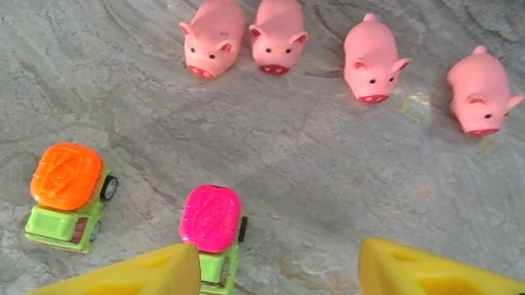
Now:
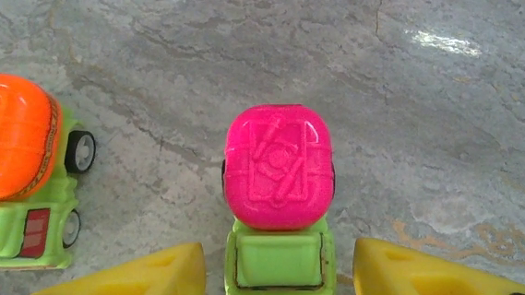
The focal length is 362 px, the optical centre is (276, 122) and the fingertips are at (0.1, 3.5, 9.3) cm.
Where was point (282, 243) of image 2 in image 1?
[204, 258]
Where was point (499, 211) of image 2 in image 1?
[344, 266]
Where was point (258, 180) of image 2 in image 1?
[197, 225]
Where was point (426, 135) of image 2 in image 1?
[311, 212]
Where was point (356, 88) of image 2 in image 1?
[276, 176]
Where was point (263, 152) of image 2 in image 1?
[202, 211]
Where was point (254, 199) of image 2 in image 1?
[193, 234]
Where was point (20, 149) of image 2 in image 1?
[83, 188]
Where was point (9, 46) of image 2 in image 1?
[78, 115]
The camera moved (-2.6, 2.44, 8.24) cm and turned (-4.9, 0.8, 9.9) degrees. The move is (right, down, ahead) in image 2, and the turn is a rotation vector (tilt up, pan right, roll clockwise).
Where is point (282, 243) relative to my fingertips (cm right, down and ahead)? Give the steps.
Match in image 1: (204, 258)
Lens distortion: small
Without the rotation = (204, 258) rotated by (4.9, -0.8, -9.9) degrees = (222, 234)
Shift in x = 222 − 282 = -60 px
Pixels from centre = 222 − 276 = -54 px
Depth = (focal length × move right − pixels from centre × move ahead) / shift = (362 × (-2.6) − (-54) × 8.24) / (-60) = (-941.2 − (-444.96)) / (-60) = -496.24 / (-60) = 8.3 cm
Right of the camera = (x − centre x) × depth / focal length = (282 − 276) × 8.3 / 362 = 0.1 cm
Down from the camera = (y − centre y) × depth / focal length = (243 − 122) × 8.3 / 362 = 2.8 cm
Offset = (right, down, depth) − fingertips = (0.1, 2.8, 8.3) − (0.1, 3.5, 9.3) = (0.0, -0.7, -1.0) cm
Would closing now pinch that exact spot? maybe
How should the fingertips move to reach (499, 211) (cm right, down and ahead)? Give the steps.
Match in image 1: (344, 266)
Lens distortion: small
Without the rotation = (344, 266) rotated by (4.9, -0.8, -9.9) degrees = (357, 218)
Shift in x = 357 − 499 = -142 px
Pixels from centre = 357 − 276 = 81 px
Depth = (focal length × move right − pixels from centre × move ahead) / shift = (362 × (-2.6) − 81 × 8.24) / (-142) = (-941.2 − 667.44) / (-142) = -1608.64 / (-142) = 11.3 cm
Right of the camera = (x − centre x) × depth / focal length = (499 − 276) × 11.3 / 362 = 7.0 cm
Down from the camera = (y − centre y) × depth / focal length = (211 − 122) × 11.3 / 362 = 2.8 cm
Offset = (right, down, depth) − fingertips = (7.0, 2.8, 11.3) − (0.1, 3.5, 9.3) = (6.9, -0.7, 2.0) cm
Would closing now pinch that exact spot? no
